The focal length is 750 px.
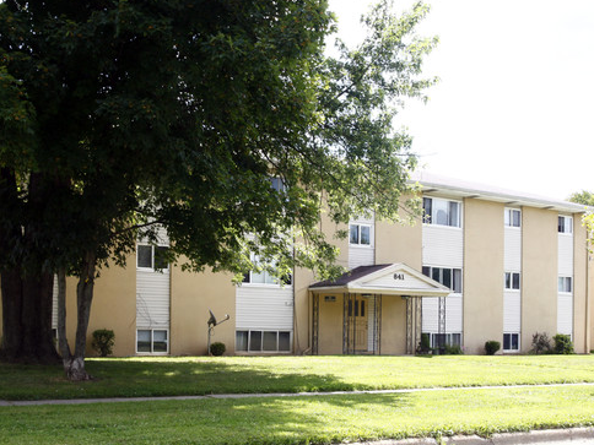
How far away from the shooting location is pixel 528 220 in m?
37.8

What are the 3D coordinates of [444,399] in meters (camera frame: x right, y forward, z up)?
(2.57, 13.18, -3.08)

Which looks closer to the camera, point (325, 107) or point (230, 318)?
point (325, 107)

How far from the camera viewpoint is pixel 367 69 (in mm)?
20057

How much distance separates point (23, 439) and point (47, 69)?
250 inches

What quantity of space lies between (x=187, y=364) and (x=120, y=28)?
10.9 metres

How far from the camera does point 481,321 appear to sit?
117 ft

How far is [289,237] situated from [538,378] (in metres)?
7.69

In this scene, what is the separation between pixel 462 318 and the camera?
116 ft

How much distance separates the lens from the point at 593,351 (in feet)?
145

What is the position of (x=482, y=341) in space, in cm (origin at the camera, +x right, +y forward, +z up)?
(872, 3562, -559)

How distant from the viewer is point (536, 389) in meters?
15.9

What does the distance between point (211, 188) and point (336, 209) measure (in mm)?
8546

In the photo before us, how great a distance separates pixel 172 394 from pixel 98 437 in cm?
500

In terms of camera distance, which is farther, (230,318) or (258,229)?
(230,318)

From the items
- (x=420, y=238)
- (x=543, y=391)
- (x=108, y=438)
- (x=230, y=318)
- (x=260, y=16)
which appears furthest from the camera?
(x=420, y=238)

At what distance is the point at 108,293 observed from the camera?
25412 mm

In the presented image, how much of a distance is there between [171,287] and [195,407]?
53.1 ft

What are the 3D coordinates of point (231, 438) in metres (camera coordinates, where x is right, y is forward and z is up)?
(-0.73, 8.30, -2.41)

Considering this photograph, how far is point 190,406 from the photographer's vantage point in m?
11.2

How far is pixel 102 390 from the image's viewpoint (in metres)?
12.9

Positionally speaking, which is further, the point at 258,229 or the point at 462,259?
the point at 462,259

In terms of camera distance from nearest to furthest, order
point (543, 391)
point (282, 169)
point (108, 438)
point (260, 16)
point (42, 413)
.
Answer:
point (108, 438) → point (42, 413) → point (260, 16) → point (543, 391) → point (282, 169)
